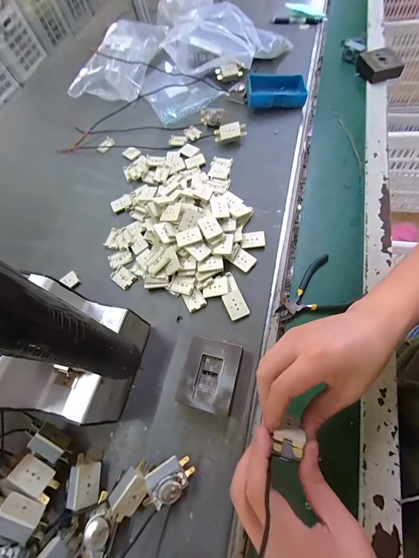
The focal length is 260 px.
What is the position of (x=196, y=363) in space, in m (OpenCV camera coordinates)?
(-0.016, 0.104, 0.318)

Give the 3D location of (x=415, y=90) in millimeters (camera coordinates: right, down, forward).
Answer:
(849, -775, 1068)

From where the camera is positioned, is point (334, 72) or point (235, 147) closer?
point (235, 147)

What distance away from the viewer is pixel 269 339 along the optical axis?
0.367 metres

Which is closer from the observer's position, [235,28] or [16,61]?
[235,28]

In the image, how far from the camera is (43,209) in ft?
1.693

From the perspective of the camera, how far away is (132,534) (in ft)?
0.896

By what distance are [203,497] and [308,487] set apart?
0.141 meters

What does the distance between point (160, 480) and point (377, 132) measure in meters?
0.661

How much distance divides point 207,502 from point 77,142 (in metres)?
0.688

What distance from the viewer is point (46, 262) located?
1.486 ft

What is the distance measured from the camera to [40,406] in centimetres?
27.1

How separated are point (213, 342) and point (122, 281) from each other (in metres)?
0.186

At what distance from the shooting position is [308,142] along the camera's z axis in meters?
0.541

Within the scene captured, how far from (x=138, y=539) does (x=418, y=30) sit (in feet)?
4.966

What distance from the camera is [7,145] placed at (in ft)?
2.108

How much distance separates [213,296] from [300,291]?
131mm

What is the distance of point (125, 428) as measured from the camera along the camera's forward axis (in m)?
0.326

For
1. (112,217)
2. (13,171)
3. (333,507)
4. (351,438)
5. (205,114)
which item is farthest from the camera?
(13,171)

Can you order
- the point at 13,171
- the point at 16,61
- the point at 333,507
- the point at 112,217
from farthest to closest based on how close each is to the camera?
the point at 16,61 > the point at 13,171 > the point at 112,217 > the point at 333,507

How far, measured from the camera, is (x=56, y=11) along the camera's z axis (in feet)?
5.534

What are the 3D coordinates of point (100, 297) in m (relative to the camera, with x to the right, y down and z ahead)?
(-0.172, 0.029, 0.409)

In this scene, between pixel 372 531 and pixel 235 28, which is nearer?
pixel 372 531
